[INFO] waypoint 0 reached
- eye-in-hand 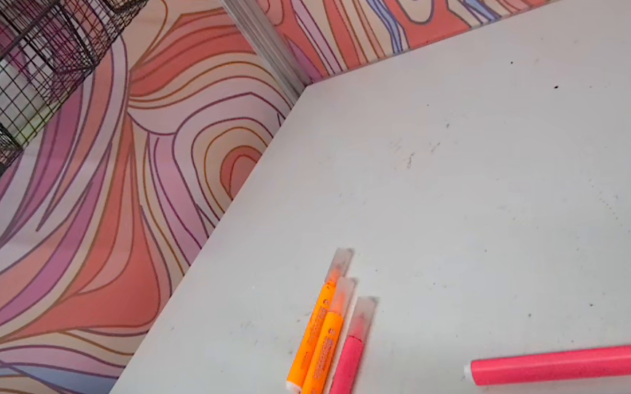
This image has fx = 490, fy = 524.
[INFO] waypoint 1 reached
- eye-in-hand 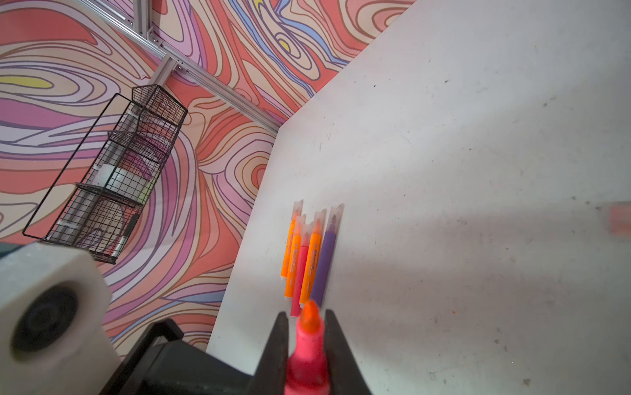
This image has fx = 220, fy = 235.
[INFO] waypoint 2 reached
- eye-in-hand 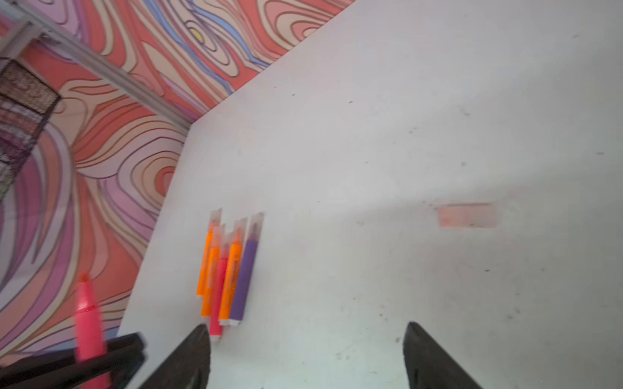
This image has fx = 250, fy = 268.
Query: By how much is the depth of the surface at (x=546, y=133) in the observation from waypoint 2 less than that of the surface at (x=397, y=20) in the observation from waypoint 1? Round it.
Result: 8 in
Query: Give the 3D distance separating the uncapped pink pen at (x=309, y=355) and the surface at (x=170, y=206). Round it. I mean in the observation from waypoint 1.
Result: 26 in
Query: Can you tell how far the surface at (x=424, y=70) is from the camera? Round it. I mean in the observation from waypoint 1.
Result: 12 in
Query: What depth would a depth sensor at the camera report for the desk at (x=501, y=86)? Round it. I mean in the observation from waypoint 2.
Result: 9 in
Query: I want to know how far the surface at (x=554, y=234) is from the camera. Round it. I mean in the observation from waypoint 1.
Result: 6 in
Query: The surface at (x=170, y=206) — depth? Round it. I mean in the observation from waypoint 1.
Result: 24 in
